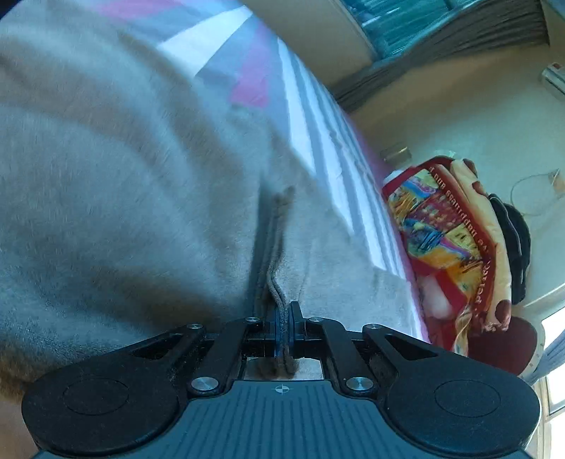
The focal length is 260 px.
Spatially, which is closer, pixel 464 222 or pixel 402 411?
pixel 402 411

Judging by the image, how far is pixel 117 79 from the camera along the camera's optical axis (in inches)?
4.26

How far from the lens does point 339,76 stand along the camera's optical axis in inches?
65.14

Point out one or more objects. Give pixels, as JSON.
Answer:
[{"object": "pants", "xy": [176, 206]}]

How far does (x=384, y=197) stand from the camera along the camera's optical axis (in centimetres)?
84.3

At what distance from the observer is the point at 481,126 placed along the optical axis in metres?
1.37

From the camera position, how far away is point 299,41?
1395 mm

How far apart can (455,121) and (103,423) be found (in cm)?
224.5

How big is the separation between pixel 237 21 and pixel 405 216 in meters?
0.79

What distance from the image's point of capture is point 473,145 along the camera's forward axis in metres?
1.37

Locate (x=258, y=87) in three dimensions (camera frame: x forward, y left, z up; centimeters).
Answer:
(30.1, 3.1, 20.4)

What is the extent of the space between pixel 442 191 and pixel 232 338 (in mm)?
982

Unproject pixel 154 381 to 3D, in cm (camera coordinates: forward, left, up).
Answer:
(5.8, 3.4, -3.7)

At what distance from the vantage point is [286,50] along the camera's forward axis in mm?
769

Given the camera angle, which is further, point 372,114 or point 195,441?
point 372,114

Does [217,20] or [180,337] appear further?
[217,20]

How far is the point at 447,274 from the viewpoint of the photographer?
0.67 metres

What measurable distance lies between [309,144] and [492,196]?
0.87 meters
